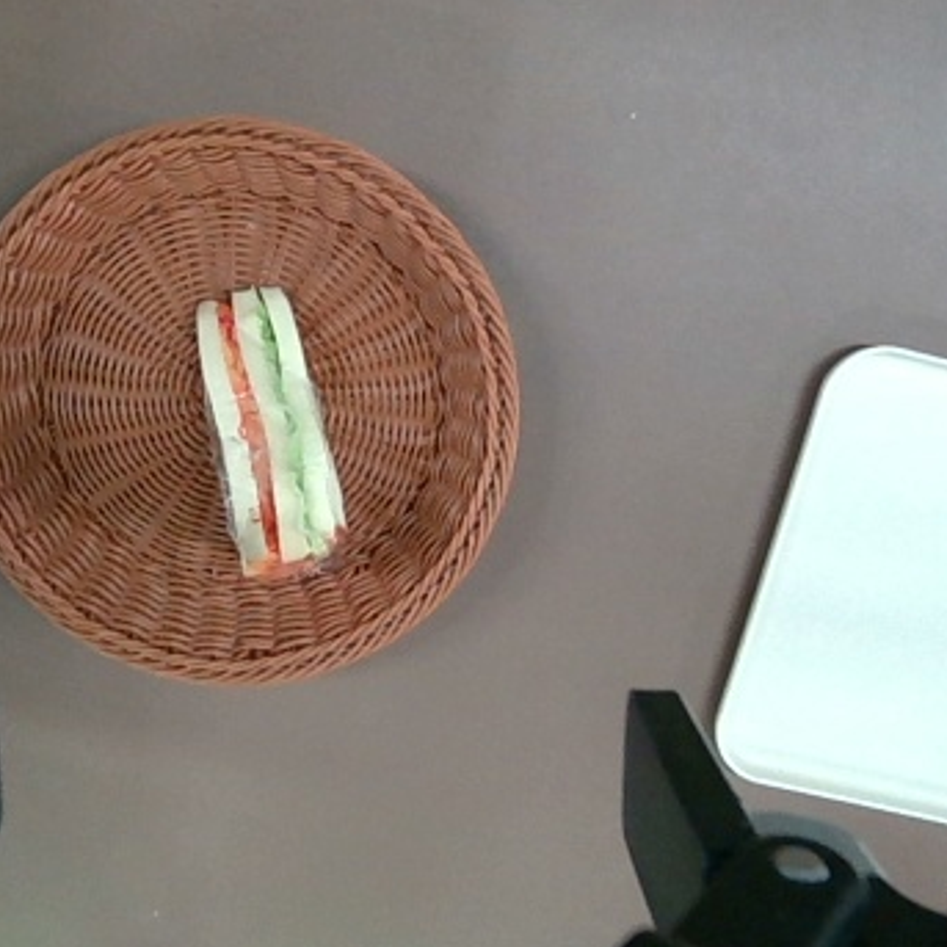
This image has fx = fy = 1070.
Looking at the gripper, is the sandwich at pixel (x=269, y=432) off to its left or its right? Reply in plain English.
Looks like left.
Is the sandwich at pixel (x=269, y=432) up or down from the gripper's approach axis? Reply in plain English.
Move down.
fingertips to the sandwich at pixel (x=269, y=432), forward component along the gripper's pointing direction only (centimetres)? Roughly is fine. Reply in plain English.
34 cm ahead.
